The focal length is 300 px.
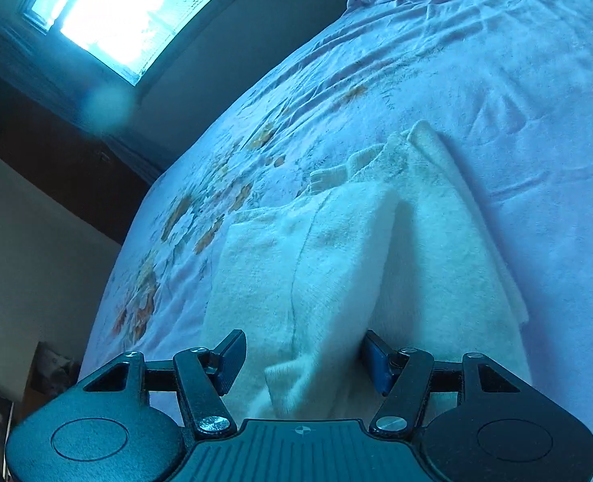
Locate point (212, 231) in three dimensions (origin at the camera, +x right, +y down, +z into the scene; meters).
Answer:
(-0.116, -0.015, 0.411)

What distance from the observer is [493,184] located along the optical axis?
157mm

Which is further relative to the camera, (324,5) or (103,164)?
(103,164)

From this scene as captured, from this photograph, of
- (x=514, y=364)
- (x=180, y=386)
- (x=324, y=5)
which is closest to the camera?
(x=180, y=386)

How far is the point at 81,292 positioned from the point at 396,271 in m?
2.721

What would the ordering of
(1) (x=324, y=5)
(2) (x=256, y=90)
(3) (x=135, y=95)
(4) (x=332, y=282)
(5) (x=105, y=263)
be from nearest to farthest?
(4) (x=332, y=282) < (2) (x=256, y=90) < (1) (x=324, y=5) < (3) (x=135, y=95) < (5) (x=105, y=263)

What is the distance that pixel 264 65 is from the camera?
59.90 inches

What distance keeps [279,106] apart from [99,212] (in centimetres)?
240.5

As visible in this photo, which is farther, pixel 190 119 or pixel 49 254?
pixel 49 254

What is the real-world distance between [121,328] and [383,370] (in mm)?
615

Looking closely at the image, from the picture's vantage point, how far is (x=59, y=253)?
6.658 feet

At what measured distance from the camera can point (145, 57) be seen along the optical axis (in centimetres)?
159.1

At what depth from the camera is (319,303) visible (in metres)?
0.143

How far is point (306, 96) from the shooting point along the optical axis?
0.479m

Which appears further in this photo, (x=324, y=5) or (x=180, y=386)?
(x=324, y=5)

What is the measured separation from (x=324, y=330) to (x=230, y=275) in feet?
0.413

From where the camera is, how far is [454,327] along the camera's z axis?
12.7 cm

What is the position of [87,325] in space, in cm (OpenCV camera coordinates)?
(-174.5, 65.9, 199.5)

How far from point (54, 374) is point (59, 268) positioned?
0.967 m

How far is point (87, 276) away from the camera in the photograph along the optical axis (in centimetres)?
218.0

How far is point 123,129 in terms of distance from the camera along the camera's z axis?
5.609 ft

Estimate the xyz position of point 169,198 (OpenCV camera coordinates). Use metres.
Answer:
(-0.396, -0.136, 0.879)

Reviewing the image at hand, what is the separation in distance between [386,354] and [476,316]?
5.8 centimetres
